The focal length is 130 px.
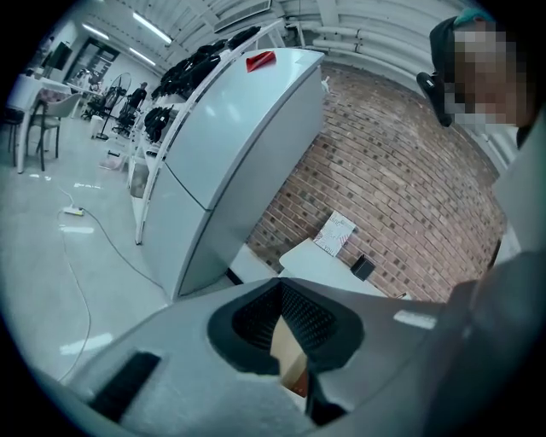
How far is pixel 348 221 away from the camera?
77.6 centimetres

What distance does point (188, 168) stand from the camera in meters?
0.484

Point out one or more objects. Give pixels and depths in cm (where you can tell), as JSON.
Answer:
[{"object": "grey fridge", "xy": [230, 146], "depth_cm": 41.9}, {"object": "brick wall", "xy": [401, 170]}]

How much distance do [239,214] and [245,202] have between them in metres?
0.077

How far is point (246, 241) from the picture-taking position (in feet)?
3.546

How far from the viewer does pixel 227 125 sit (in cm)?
42.8

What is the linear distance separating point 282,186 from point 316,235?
44.8 centimetres

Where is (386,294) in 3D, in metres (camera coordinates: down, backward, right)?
(0.570, -0.667, 0.790)

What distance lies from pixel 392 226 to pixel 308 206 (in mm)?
616

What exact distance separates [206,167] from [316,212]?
734 millimetres

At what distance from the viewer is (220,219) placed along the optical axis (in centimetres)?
56.5

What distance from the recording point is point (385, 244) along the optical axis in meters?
0.710

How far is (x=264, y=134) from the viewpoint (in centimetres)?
45.4

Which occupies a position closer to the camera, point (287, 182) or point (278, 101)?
point (278, 101)

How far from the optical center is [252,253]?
40.84 inches

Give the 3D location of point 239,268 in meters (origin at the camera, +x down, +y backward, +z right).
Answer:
(0.460, -1.052, -0.317)

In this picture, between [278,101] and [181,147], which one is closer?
[278,101]

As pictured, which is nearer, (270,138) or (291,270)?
(291,270)
